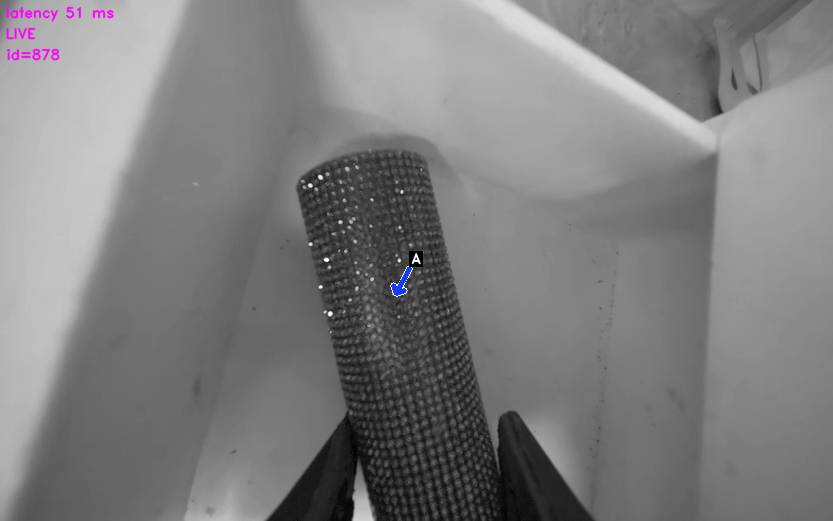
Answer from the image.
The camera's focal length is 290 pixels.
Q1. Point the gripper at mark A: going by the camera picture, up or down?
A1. up

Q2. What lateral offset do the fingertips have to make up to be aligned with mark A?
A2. left: 7 millimetres

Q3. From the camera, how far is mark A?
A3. about 73 millimetres

